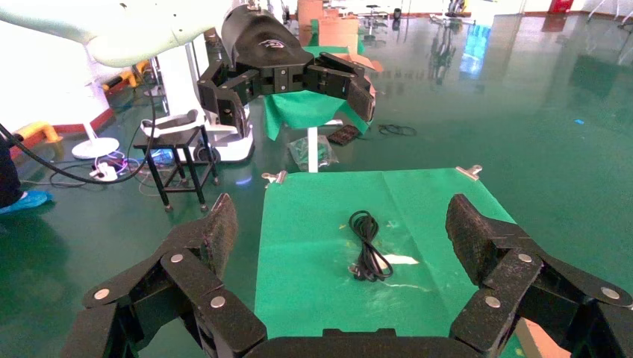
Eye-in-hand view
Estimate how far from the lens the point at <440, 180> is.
36.0 in from the camera.
